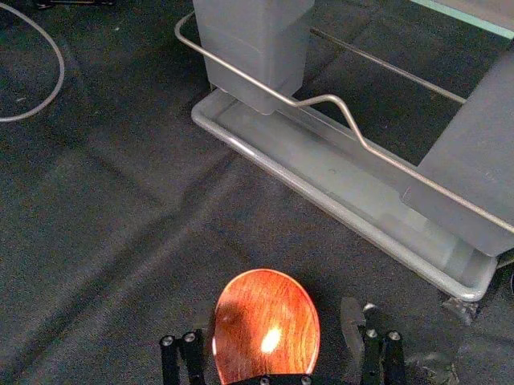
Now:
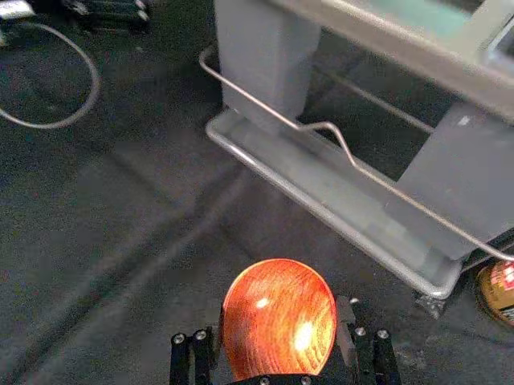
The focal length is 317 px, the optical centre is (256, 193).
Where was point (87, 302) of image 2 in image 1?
[60, 320]
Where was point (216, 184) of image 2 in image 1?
[205, 176]
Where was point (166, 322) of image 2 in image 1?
[151, 339]
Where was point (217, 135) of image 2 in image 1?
[204, 120]
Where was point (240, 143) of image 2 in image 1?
[231, 127]
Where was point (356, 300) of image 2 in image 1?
[372, 304]
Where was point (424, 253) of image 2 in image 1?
[450, 249]
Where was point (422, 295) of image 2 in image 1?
[450, 297]
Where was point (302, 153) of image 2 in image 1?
[302, 136]
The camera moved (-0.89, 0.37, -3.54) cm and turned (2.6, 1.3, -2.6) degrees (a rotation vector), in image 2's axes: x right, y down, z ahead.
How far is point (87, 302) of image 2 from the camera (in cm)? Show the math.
In image 1: (60, 320)
Lens distortion: small
With the camera's turn undone = (60, 320) rotated by (-2.6, -1.3, 2.6) degrees = (40, 329)
Parallax in x = 40 - 87 = -47 px
Pixels from centre = 40 - 256 = -216 px
Depth = (focal length × move right - pixels from centre × move ahead) / parallax = (317 × (-0.89) - (-216) × (-3.54)) / (-47) = (-282.13 - 764.64) / (-47) = -1046.77 / (-47) = 22.3 cm
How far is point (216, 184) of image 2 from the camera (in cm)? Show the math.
In image 1: (205, 176)
Lens distortion: small
With the camera's turn undone = (205, 176) rotated by (-2.6, -1.3, 2.6) degrees = (198, 188)
Parallax in x = 198 - 216 = -18 px
Pixels from centre = 198 - 256 = -58 px
Depth = (focal length × move right - pixels from centre × move ahead) / parallax = (317 × (-0.89) - (-58) × (-3.54)) / (-18) = (-282.13 - 205.32) / (-18) = -487.45 / (-18) = 27.1 cm
